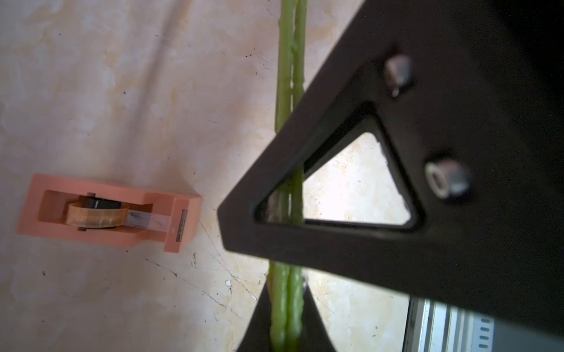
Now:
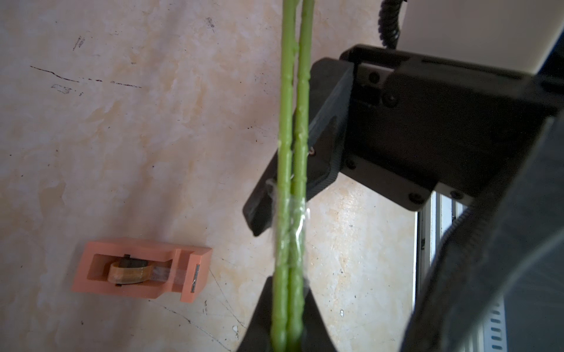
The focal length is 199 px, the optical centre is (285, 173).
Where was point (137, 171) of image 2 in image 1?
[104, 97]
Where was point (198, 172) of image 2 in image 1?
[184, 105]
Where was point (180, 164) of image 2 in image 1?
[160, 93]
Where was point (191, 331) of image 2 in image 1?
[178, 285]
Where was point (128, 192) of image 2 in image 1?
[93, 123]
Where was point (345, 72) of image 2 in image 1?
moved
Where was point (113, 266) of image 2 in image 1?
[72, 206]
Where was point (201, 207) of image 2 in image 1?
[188, 149]
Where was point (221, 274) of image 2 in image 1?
[212, 225]
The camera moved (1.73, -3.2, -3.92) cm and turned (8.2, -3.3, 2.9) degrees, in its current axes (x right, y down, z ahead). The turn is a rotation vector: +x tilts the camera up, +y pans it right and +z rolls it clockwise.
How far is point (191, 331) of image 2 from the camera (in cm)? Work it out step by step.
Match in image 1: (178, 285)
Lens distortion: small, but non-square pixels can throw off triangulation
Depth ≈ 24.0 cm
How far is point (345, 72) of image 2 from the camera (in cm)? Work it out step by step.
Match in image 1: it moved, so can't triangulate
Depth ≈ 8.8 cm
